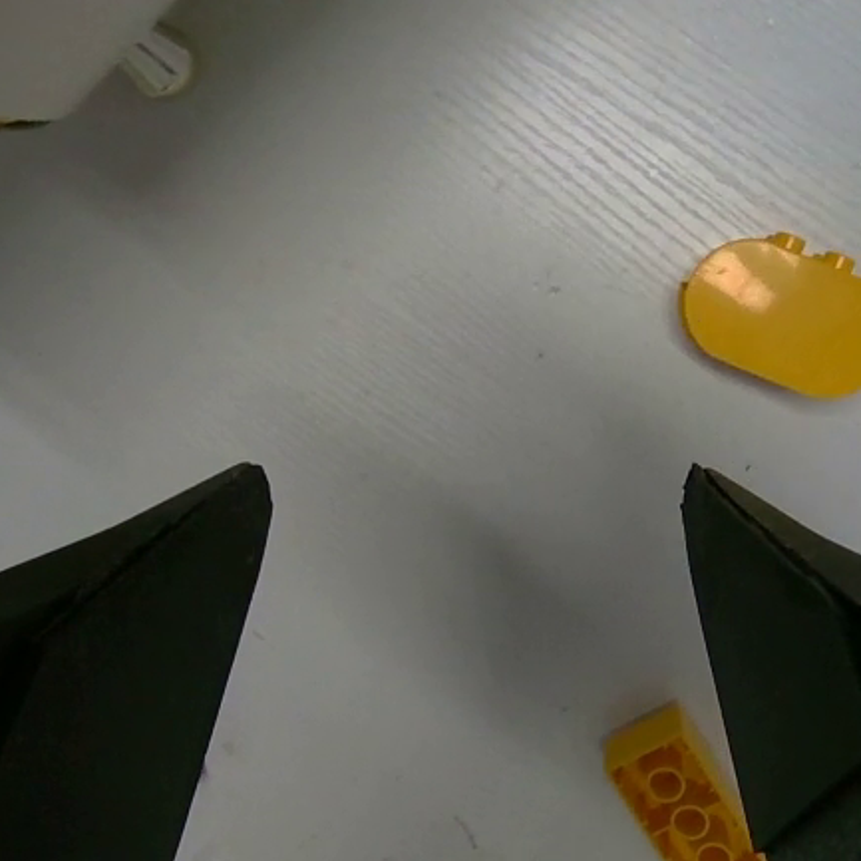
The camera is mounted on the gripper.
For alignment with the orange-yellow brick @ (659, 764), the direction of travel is right.
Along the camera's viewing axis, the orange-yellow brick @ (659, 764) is 26.9 centimetres out.
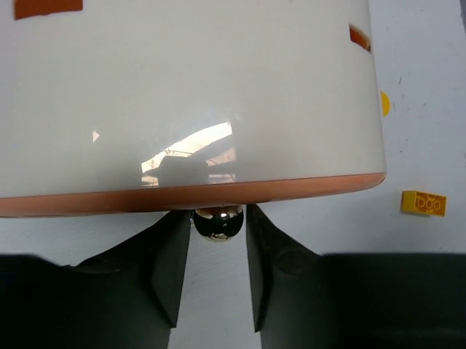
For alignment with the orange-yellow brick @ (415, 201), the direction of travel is right.
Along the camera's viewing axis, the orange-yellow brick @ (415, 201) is 41.7 centimetres out.
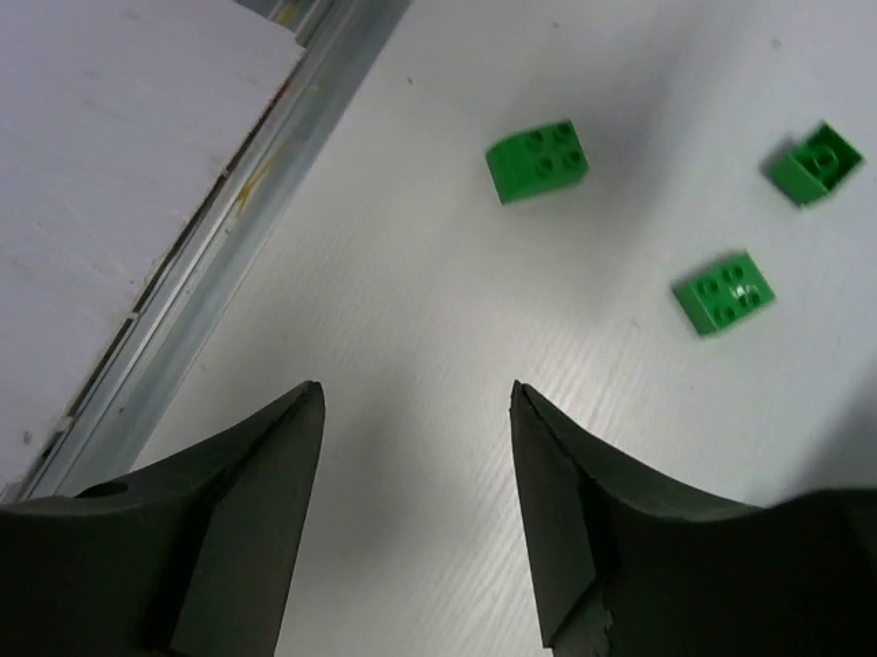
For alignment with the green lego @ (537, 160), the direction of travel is right.
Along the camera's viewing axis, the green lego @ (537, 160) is 28.7 centimetres out.
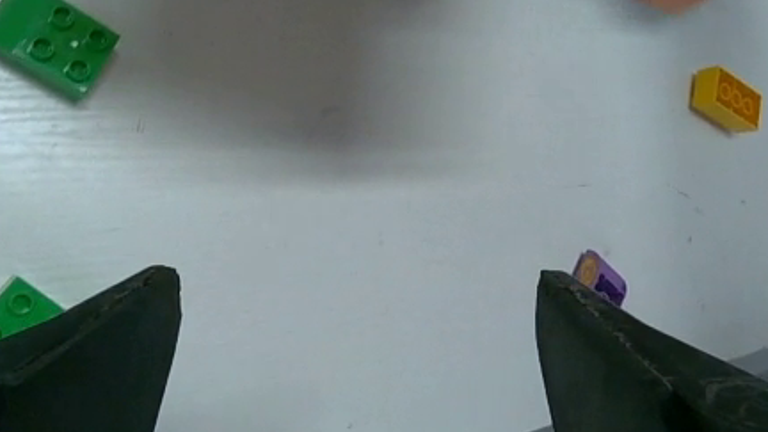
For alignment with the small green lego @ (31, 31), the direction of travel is left.
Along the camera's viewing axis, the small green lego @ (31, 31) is 28.7 centimetres out.
